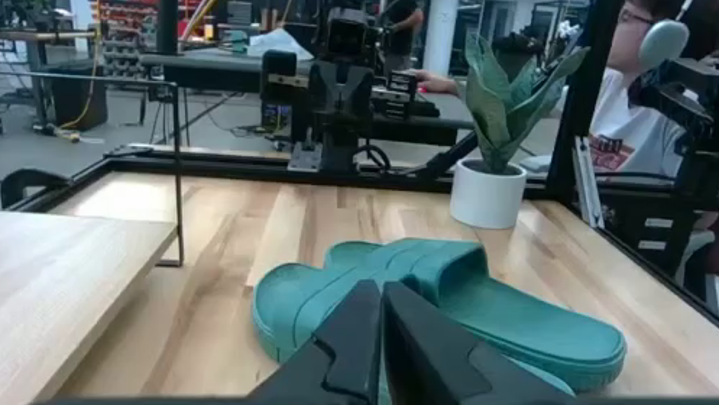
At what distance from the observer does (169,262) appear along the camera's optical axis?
18.53 inches

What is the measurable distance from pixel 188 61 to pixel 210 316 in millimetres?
844

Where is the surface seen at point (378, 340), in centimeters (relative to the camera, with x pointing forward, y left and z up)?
(7.6, -0.3, -2.3)

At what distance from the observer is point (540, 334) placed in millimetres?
356

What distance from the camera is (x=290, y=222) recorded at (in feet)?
1.962

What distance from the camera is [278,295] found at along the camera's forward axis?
13.69 inches

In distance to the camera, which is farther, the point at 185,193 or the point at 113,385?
the point at 185,193

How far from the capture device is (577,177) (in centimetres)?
74.1

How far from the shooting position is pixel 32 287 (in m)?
0.332

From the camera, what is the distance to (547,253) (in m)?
0.579

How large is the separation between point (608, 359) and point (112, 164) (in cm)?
69.4

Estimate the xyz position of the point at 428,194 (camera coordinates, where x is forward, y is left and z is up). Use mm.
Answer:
(746, -108, 12)

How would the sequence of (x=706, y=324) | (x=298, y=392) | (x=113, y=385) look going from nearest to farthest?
(x=298, y=392) → (x=113, y=385) → (x=706, y=324)

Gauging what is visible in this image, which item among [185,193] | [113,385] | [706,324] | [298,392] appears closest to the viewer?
[298,392]

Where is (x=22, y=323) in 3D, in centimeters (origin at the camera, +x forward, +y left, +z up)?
(29.7, 22.5, -8.1)

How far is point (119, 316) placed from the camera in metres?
0.387

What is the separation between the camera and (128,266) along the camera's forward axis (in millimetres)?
368

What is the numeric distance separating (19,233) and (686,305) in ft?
2.151

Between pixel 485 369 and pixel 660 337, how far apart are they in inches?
18.38

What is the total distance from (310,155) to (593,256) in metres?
0.477

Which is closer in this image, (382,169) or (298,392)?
(298,392)

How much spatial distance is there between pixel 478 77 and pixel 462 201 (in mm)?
168

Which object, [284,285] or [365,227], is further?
[365,227]
